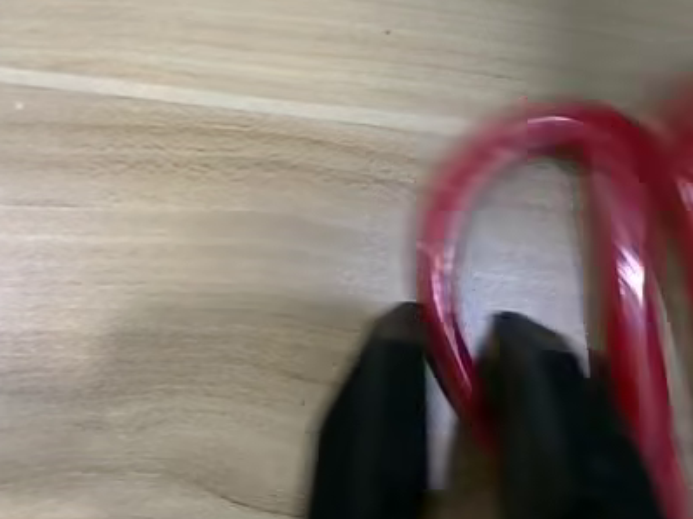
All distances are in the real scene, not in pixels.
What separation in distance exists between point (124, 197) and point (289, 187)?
29 mm

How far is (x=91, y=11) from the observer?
0.432 feet

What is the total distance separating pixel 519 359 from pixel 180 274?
5.9 centimetres

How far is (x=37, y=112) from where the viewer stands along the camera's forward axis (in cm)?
12.9

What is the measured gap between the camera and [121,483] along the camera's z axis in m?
0.115

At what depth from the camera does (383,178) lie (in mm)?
121

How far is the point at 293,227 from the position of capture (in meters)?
0.121

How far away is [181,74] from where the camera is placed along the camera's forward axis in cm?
12.8

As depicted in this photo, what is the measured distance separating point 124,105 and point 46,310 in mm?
38

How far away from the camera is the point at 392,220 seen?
11.9 centimetres

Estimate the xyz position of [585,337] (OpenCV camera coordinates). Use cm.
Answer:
(4.0, 1.3, 11.1)

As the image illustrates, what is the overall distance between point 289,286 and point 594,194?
0.174ft

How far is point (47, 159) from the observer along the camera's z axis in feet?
0.416

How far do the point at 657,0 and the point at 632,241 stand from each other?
0.162 feet

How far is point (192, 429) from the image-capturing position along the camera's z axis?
11.5 cm

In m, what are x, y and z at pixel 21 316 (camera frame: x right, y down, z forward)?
(-0.055, 0.010, 0.121)

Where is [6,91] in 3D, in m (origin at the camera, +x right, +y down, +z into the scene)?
(-0.060, -0.030, 0.130)

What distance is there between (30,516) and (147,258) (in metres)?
0.046
